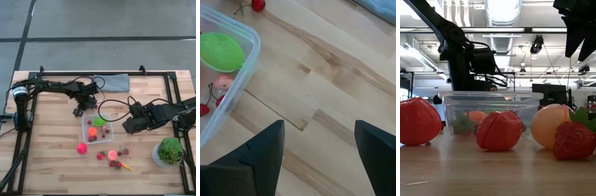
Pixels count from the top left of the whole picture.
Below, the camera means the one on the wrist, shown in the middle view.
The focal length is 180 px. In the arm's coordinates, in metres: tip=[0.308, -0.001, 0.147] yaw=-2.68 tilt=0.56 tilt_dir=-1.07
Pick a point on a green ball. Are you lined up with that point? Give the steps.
Green ball: at (220, 52)
Spot straight below the gripper: (317, 130)
Offset right in the image ≈ -0.129 m
Offset up in the image ≈ 0.102 m
Image right, in the arm's axes = (cos(yaw), sin(yaw)) = (cos(-2.68), sin(-2.68)) = (-0.895, -0.445)
Image up, in the arm's axes = (-sin(yaw), cos(yaw)) = (0.445, -0.895)
Move = offset right × image right + offset up × image up = -0.129 × (-0.895, -0.445) + 0.102 × (0.445, -0.895) = (0.161, -0.034) m
Goal = tip + move = (0.308, -0.001) + (0.161, -0.034) = (0.469, -0.035) m
Length of the move = √(0.161² + (-0.034)²) = 0.165 m
Lined up (within 0.02 m)? 0.165 ≥ 0.02, so no
